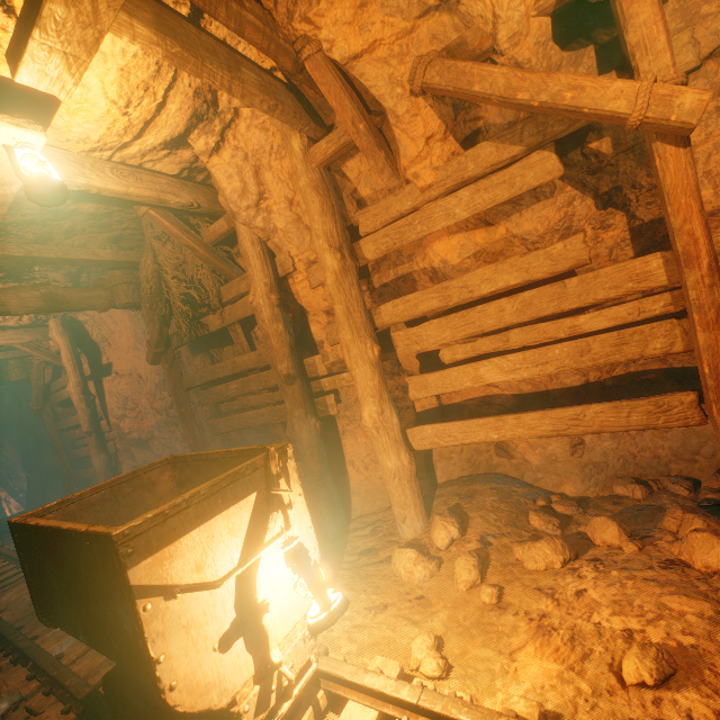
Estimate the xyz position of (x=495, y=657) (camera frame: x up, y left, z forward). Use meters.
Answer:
(-1.81, -0.82, 2.19)

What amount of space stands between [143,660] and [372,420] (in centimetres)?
246

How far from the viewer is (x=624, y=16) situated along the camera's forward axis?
7.22ft

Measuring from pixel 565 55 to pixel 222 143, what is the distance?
124 inches

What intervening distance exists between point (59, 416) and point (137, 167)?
9037 millimetres

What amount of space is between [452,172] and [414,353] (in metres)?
1.95

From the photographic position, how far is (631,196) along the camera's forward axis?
2.90 m

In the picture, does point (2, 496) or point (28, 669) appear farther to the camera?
point (2, 496)

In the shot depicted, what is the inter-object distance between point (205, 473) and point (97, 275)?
220 inches

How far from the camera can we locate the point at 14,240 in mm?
4590

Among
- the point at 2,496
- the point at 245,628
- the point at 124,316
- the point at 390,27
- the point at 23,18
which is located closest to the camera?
the point at 245,628

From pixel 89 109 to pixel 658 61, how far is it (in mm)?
3995

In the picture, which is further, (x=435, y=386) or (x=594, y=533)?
(x=435, y=386)

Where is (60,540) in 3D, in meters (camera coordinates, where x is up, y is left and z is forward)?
(-0.89, 1.47, 1.77)

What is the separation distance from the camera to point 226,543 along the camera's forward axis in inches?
69.7

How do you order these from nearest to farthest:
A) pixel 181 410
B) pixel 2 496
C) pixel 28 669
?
pixel 28 669 → pixel 181 410 → pixel 2 496

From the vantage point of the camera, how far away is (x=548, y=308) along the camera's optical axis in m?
2.95

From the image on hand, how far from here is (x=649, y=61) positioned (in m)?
2.18

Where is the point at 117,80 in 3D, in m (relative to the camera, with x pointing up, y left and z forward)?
(2.10, 1.82, 2.70)

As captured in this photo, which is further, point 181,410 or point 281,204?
point 181,410

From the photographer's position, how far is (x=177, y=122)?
3354mm

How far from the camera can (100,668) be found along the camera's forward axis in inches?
113

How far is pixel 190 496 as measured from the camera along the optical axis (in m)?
1.67
